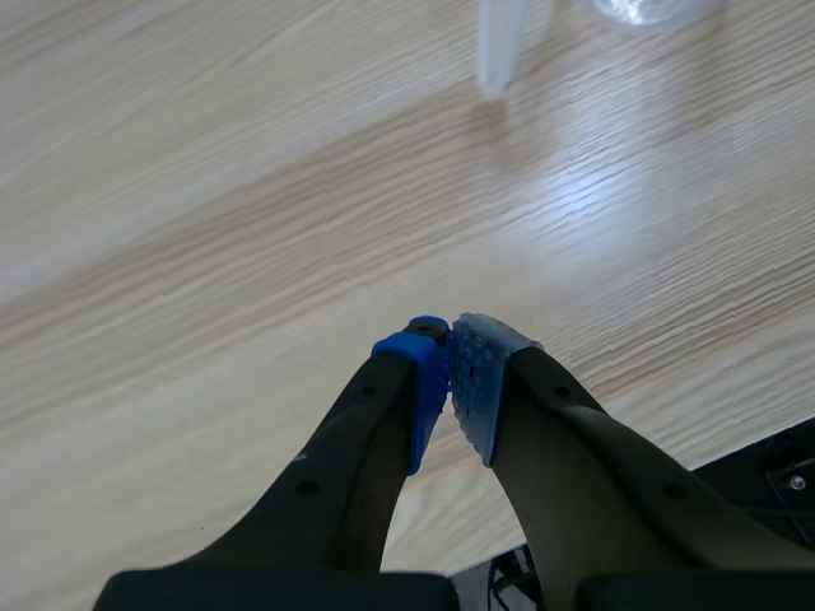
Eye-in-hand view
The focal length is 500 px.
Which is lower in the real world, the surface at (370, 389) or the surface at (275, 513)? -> the surface at (370, 389)
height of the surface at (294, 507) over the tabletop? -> 6 inches
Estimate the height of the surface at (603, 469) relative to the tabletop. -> 5 inches
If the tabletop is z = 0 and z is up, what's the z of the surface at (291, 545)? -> 6 inches
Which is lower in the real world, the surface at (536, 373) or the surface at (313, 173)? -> the surface at (313, 173)
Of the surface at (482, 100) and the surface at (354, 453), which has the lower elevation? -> the surface at (482, 100)
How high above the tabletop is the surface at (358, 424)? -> 5 inches
